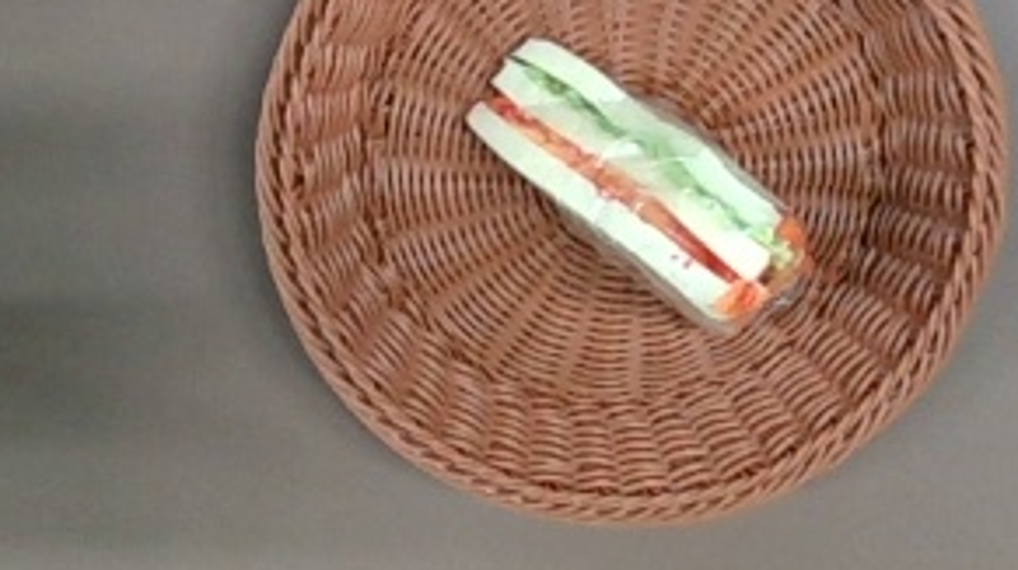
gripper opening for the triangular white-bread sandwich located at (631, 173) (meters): 0.051
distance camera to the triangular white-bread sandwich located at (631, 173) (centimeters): 49.5
